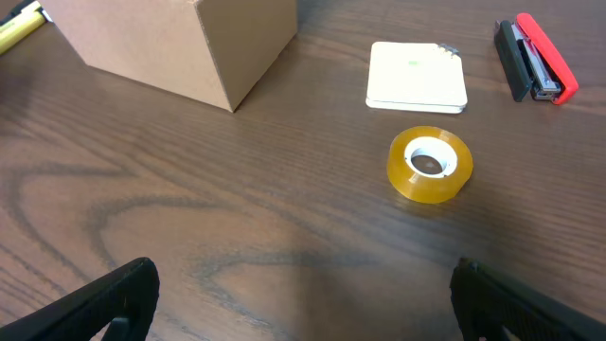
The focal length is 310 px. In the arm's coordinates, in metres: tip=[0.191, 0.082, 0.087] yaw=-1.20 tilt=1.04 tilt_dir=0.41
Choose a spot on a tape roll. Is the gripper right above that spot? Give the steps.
Tape roll: pixel (428, 188)
Where the gripper would land: (314, 328)
Offset right in the image ≈ 0.078 m
Offset up in the image ≈ 0.081 m
Image right, in the arm's axes = (cos(yaw), sin(yaw)) = (cos(-1.20), sin(-1.20)) = (0.362, -0.932)
Image up, in the arm's axes = (-sin(yaw), cos(yaw)) = (0.932, 0.362)
Move = offset right · image right + offset up · image up = 0.078 · (0.362, -0.932) + 0.081 · (0.932, 0.362) = (0.104, -0.043) m
Goal = tip + move = (0.191, 0.082) + (0.104, -0.043) = (0.295, 0.039) m
Distance to move = √(0.104² + (-0.043)²) = 0.113 m
Lined up (within 0.02 m)? 0.113 ≥ 0.02, so no
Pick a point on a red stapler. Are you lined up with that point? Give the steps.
Red stapler: pixel (537, 70)
Where the gripper would land: (314, 328)
Offset right in the image ≈ 0.191 m
Offset up in the image ≈ 0.188 m
Image right, in the arm's axes = (cos(yaw), sin(yaw)) = (cos(-1.20), sin(-1.20)) = (0.362, -0.932)
Image up, in the arm's axes = (-sin(yaw), cos(yaw)) = (0.932, 0.362)
Move = offset right · image right + offset up · image up = 0.191 · (0.362, -0.932) + 0.188 · (0.932, 0.362) = (0.244, -0.110) m
Goal = tip + move = (0.191, 0.082) + (0.244, -0.110) = (0.435, -0.028) m
Distance to move = √(0.244² + (-0.110)²) = 0.268 m
Lined up (within 0.02 m)? 0.268 ≥ 0.02, so no
